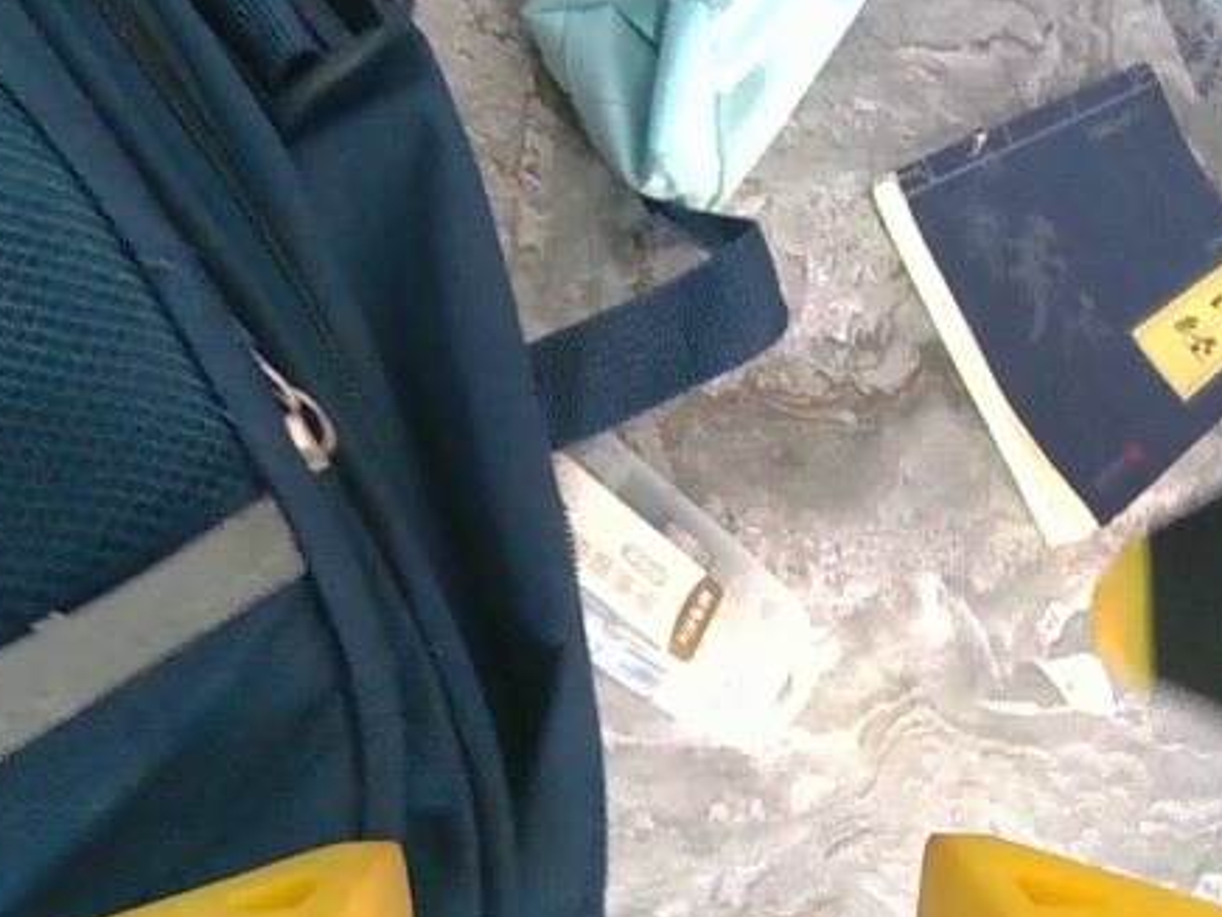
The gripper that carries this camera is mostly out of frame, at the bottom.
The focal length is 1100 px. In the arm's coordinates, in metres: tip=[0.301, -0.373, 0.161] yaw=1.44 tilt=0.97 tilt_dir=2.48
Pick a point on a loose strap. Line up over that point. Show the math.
Loose strap: pixel (657, 332)
Where the gripper would land: (412, 884)
Offset right in the image ≈ 0.066 m
Offset up in the image ≈ 0.109 m
Image right, in the arm's axes = (cos(yaw), sin(yaw)) = (cos(1.44), sin(1.44)) = (0.130, 0.991)
Image up, in the arm's axes = (-sin(yaw), cos(yaw)) = (-0.991, 0.130)
Move = offset right × image right + offset up × image up = 0.066 × (0.130, 0.991) + 0.109 × (-0.991, 0.130) = (-0.099, 0.080) m
New position = tip + move = (0.301, -0.373) + (-0.099, 0.080) = (0.202, -0.293) m
Distance to move = √((-0.099)² + 0.080²) = 0.127 m
Lined up before the move (within 0.02 m)? 0.127 ≥ 0.02, so no
